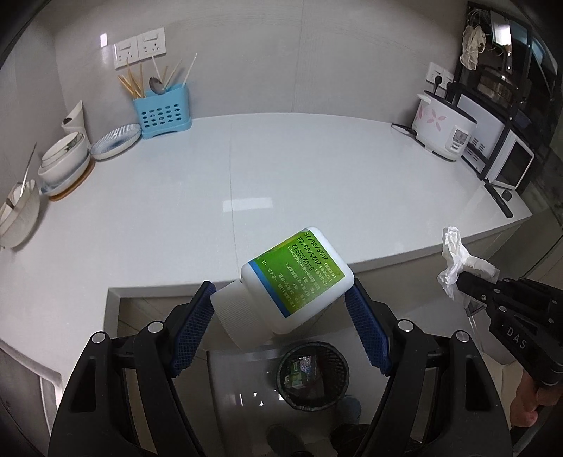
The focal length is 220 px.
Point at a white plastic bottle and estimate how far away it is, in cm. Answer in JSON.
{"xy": [290, 283], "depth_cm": 10.0}
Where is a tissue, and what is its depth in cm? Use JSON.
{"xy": [458, 257], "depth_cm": 14.0}
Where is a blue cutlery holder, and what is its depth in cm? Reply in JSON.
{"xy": [165, 113], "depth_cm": 47.7}
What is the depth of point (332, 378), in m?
0.756
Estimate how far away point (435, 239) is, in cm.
34.0
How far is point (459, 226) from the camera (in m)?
0.371
